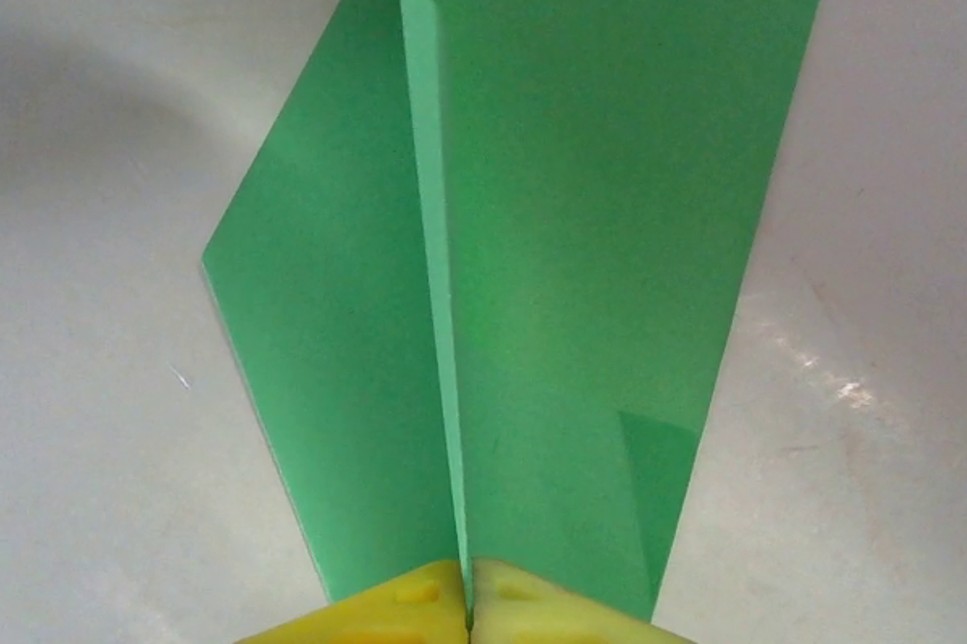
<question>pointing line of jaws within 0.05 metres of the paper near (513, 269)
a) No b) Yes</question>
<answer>b) Yes</answer>
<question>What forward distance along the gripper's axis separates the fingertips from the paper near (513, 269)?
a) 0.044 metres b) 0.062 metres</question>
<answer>a) 0.044 metres</answer>
